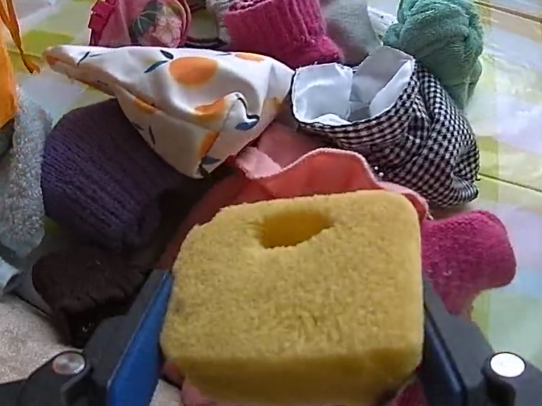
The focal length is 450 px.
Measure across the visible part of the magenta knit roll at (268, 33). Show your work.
Physical size ≈ 5.8 cm
Edge pixels: (230, 44), (324, 19)
Size in pixels = √((324 − 230)² + (44 − 19)²) = 97 px
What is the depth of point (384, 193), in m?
0.115
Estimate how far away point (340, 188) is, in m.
0.180
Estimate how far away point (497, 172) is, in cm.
25.8
